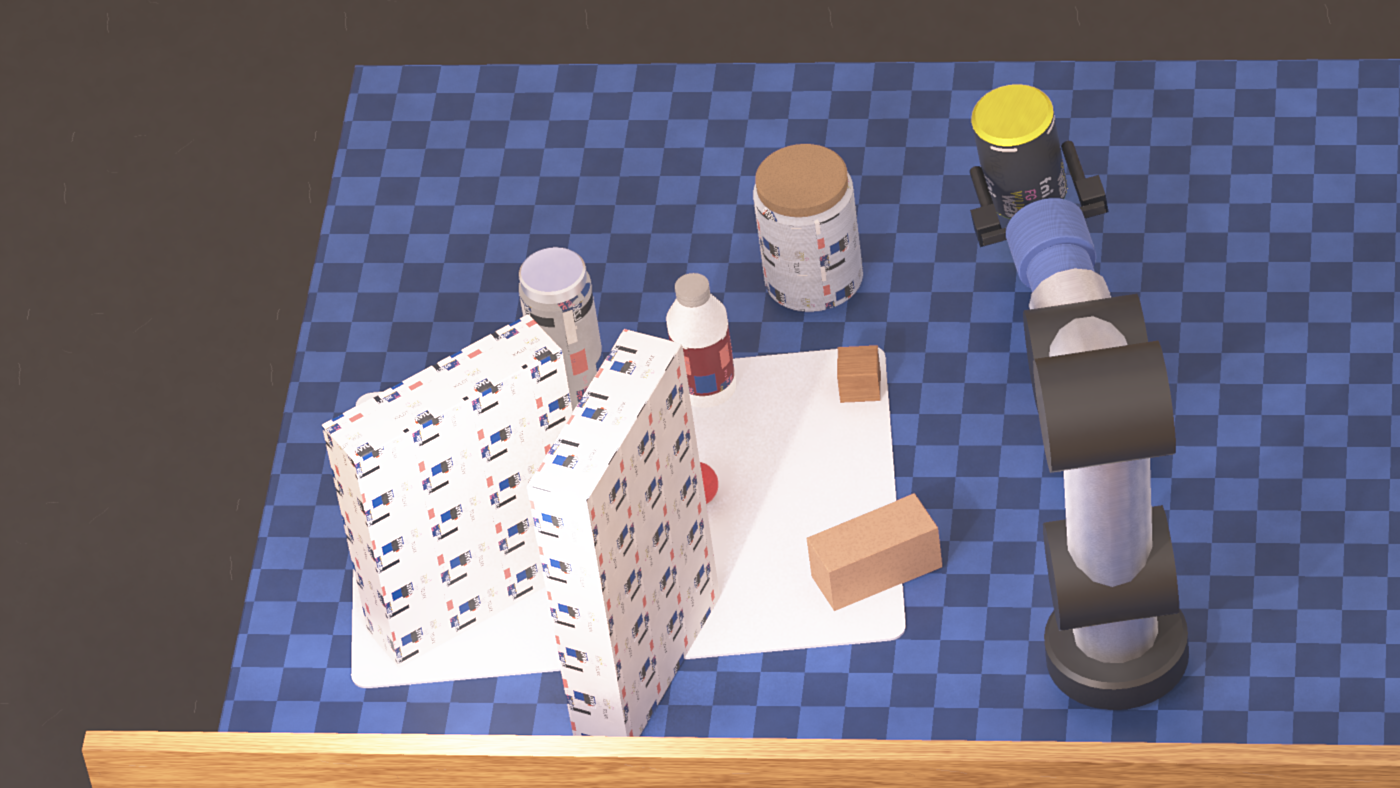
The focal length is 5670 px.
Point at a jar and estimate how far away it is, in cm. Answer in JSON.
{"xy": [807, 228], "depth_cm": 505.3}
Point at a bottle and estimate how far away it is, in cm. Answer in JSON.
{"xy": [702, 341], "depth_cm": 500.3}
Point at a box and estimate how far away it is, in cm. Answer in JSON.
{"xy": [625, 537], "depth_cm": 466.6}
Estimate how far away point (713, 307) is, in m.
5.001
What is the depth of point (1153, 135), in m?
5.249
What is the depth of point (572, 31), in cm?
677.2
